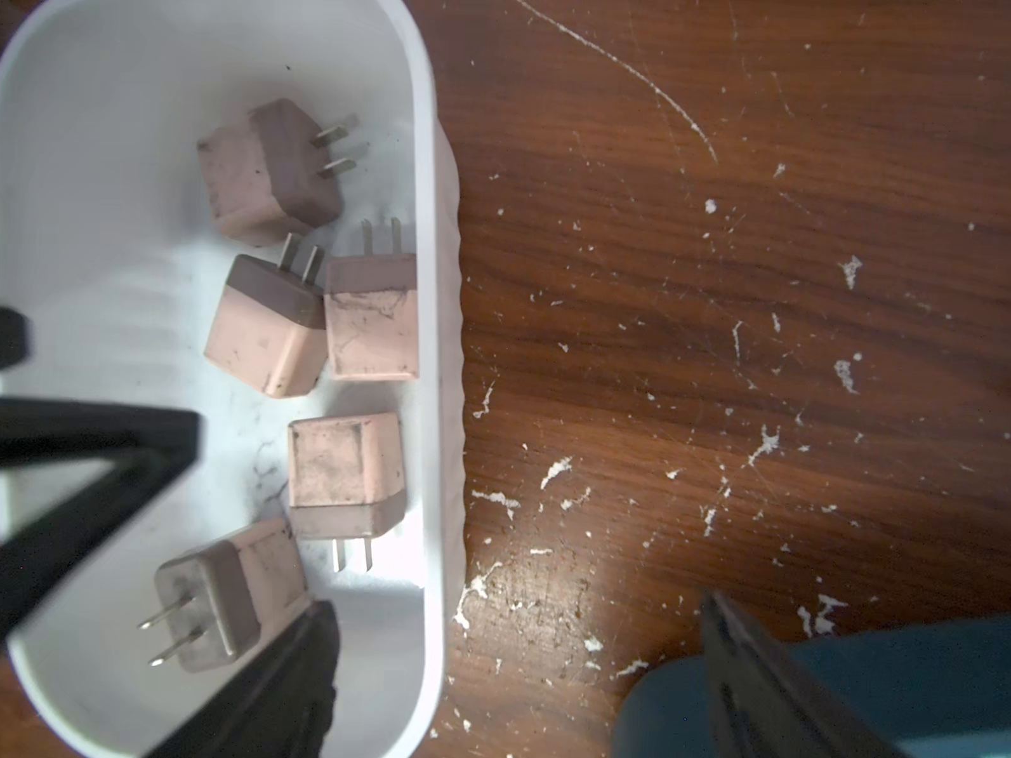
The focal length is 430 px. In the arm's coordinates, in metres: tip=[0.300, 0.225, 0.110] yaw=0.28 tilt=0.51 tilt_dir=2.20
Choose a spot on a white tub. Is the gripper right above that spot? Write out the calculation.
White tub: at (119, 77)
Going straight down, the gripper lands at: (547, 511)
Gap right in the picture ≈ -0.161 m
Gap up in the picture ≈ 0.159 m
Picture right, in the arm's axes = (cos(yaw), sin(yaw)) = (cos(0.28), sin(0.28)) = (0.961, 0.276)
Picture up, in the arm's axes = (-sin(yaw), cos(yaw)) = (-0.276, 0.961)
Move = gap right × picture right + gap up × picture up = -0.161 × (0.961, 0.276) + 0.159 × (-0.276, 0.961) = (-0.199, 0.108) m
Goal = tip + move = (0.300, 0.225) + (-0.199, 0.108) = (0.101, 0.333) m
Distance to move = √((-0.199)² + 0.108²) = 0.226 m
Lined up (within 0.02 m)? 0.226 ≥ 0.02, so no
